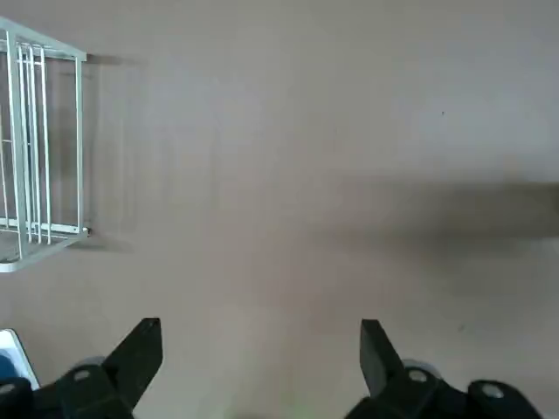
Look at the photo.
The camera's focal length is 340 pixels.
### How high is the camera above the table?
Approx. 58.8 centimeters.

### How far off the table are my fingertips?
Approx. 44.7 centimeters.

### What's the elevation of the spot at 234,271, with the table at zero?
Approx. 0.0 centimeters.

